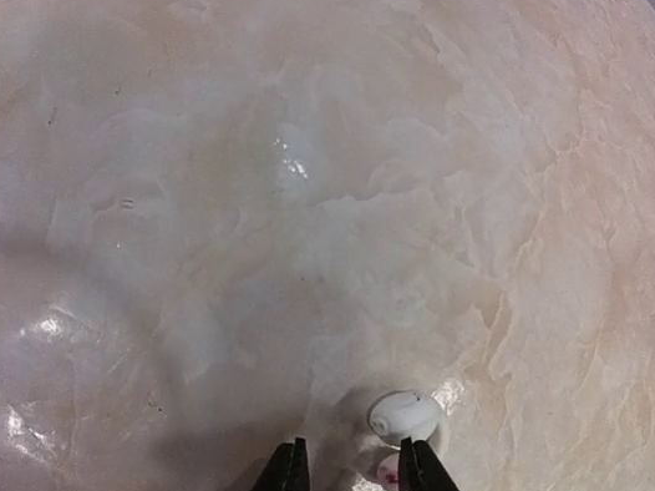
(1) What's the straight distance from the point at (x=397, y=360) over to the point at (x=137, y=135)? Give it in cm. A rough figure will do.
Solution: ~9 centimeters
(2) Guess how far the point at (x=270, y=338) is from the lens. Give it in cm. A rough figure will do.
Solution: Roughly 11 centimeters from the viewpoint.
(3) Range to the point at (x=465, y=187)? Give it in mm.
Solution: It's roughly 141 millimeters from the lens.
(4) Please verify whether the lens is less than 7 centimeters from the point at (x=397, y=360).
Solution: no
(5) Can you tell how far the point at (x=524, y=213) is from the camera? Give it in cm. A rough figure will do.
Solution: Close to 15 centimeters.
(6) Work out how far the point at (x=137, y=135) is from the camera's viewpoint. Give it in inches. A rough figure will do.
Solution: The camera is 4 inches from the point at (x=137, y=135).
